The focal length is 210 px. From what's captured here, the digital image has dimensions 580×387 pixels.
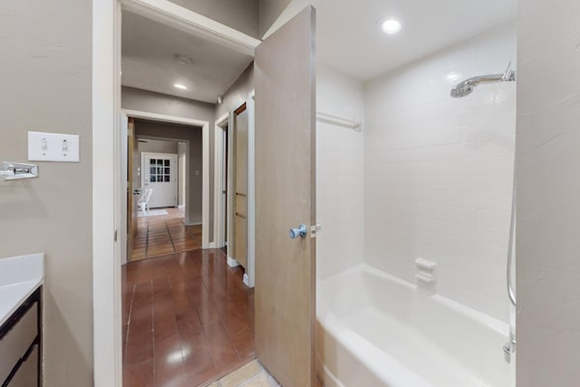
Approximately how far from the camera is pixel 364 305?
75.9 inches

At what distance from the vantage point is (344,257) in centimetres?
197

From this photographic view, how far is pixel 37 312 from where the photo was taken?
87 centimetres

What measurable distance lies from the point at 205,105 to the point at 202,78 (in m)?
0.88

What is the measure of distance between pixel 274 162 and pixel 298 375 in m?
1.12

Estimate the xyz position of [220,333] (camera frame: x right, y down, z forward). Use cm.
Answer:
(-53, 108, 167)

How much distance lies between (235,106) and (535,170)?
284 cm

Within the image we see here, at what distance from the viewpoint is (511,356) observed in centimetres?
112

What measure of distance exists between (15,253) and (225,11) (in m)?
1.64

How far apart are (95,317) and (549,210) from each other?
1.56 m

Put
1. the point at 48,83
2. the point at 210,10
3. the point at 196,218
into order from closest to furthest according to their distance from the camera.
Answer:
the point at 48,83 < the point at 210,10 < the point at 196,218

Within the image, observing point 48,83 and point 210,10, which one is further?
point 210,10

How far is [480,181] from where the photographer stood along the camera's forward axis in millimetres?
1392

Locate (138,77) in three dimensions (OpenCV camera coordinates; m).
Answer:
(-1.94, -1.49, 2.78)

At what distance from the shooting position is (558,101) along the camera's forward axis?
12.7 inches

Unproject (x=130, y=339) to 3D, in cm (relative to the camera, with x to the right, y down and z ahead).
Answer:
(-116, 106, 160)

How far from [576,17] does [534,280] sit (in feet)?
1.34

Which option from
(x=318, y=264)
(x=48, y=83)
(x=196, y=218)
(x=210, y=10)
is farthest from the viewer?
(x=196, y=218)

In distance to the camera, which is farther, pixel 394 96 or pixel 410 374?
pixel 394 96

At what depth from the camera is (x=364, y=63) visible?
1771mm

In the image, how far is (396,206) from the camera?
1867 millimetres

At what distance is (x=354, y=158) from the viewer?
204cm

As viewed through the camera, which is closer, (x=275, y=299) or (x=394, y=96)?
(x=275, y=299)
